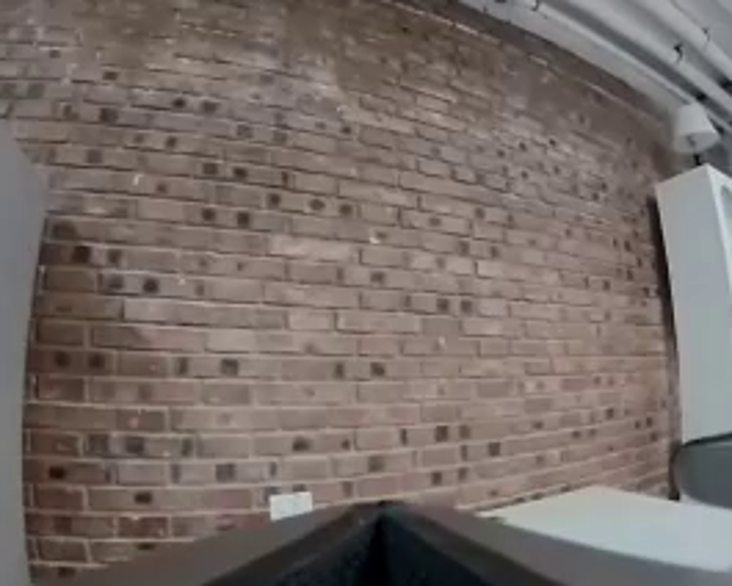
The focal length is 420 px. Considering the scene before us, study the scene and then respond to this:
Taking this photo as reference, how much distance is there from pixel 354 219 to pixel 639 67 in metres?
1.698

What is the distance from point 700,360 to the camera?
52.88 inches

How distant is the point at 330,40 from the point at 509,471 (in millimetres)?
1380

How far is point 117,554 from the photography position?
0.715 metres

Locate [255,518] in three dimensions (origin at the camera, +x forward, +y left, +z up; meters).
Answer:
(0.841, 0.247, -0.499)

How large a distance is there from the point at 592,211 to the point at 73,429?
1741 millimetres

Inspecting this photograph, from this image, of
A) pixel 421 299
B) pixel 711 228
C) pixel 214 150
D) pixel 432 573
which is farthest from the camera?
pixel 711 228

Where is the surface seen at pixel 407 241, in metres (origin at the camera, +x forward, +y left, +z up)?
(1.117, -0.112, 0.139)

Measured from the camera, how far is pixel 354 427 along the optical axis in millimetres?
968

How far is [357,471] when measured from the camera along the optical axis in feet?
3.118

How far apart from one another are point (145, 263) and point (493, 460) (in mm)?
1027

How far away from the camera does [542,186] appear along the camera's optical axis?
137.1 centimetres

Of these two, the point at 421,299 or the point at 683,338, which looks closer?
the point at 421,299

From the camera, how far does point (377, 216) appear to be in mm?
1095

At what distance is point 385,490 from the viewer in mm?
965

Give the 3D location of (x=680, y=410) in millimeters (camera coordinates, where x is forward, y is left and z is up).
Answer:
(1489, -1344, -497)

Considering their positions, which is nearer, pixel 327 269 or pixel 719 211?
pixel 327 269

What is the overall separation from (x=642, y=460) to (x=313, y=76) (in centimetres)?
174.6

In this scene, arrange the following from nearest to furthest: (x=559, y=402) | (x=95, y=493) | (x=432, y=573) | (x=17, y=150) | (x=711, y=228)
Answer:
(x=432, y=573), (x=17, y=150), (x=95, y=493), (x=559, y=402), (x=711, y=228)

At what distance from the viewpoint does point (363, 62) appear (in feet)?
3.860

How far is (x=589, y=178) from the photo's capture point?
149.3 centimetres

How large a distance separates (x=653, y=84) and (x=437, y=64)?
4.542ft

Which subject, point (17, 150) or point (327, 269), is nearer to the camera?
point (17, 150)
